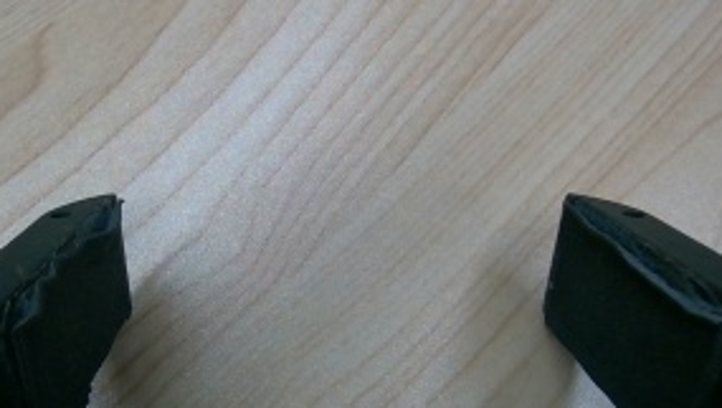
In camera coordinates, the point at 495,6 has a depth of 142 millimeters.
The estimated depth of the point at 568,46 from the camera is 138 millimeters.
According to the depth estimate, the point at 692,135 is 129 millimeters from the camera.
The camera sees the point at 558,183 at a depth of 120 millimeters.
